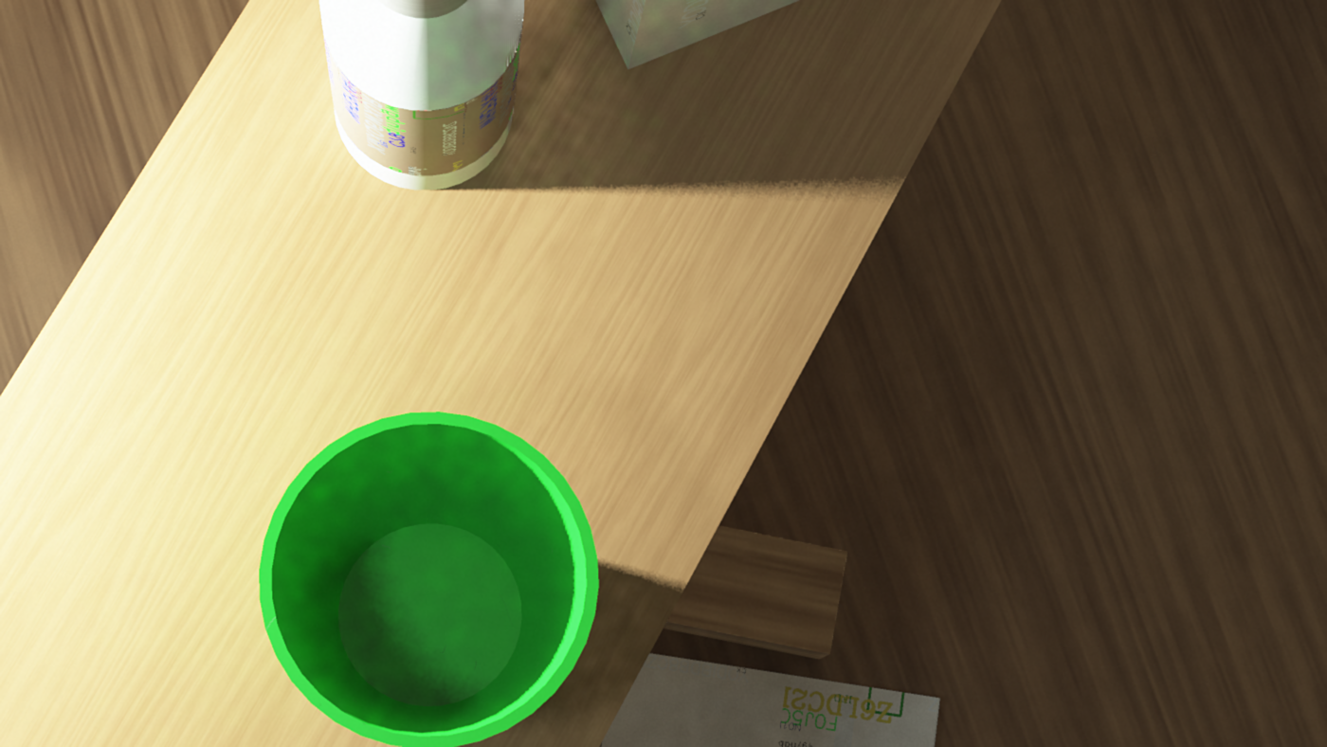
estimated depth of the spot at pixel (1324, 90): 46.9 in.
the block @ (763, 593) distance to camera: 42.4 in.
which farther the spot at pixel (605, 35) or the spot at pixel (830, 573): The spot at pixel (830, 573).
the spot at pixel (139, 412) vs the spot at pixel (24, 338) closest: The spot at pixel (139, 412).
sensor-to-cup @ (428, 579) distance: 25.1 in.
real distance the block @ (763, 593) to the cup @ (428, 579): 18.0 in.
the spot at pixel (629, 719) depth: 42.2 in.
